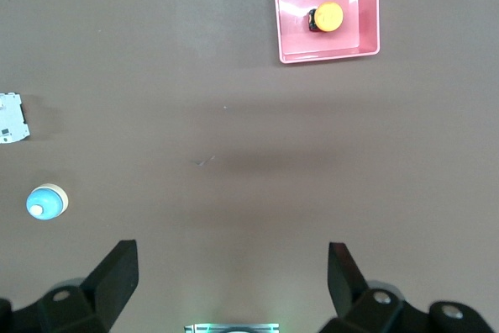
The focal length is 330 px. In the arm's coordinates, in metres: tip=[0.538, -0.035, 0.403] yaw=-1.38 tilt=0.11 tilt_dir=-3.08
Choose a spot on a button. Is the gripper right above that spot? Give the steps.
Button: at (327, 17)
Going straight down, the gripper lands at: (252, 113)
Gap right in the picture: about 0.108 m
Gap up in the picture: about 0.147 m
Picture right, in the arm's axes = (cos(yaw), sin(yaw)) = (cos(-1.38), sin(-1.38)) = (0.190, -0.982)
Picture up, in the arm's axes = (-sin(yaw), cos(yaw)) = (0.982, 0.190)
Move = gap right * picture right + gap up * picture up = 0.108 * (0.190, -0.982) + 0.147 * (0.982, 0.190) = (0.165, -0.078) m
Target = tip + move = (0.538, -0.035) + (0.165, -0.078) = (0.703, -0.113) m
Length of the move = sqrt(0.165^2 + (-0.078)^2) = 0.183 m
Lined up (within 0.02 m)? 0.183 >= 0.02, so no
